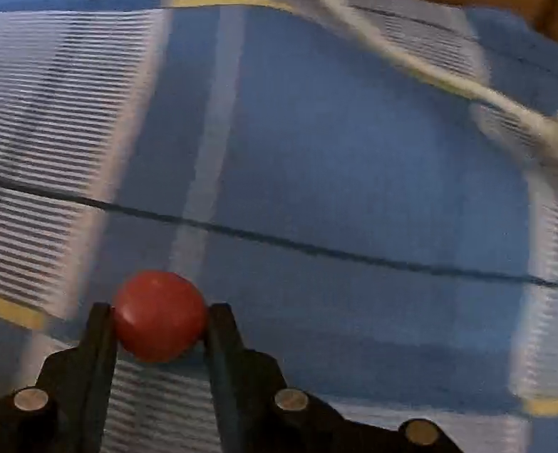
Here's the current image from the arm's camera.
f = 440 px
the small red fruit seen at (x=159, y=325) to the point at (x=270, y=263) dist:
2 in
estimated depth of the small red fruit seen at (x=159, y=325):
4 in
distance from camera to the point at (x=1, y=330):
5 in
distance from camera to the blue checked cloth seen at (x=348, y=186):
6 in
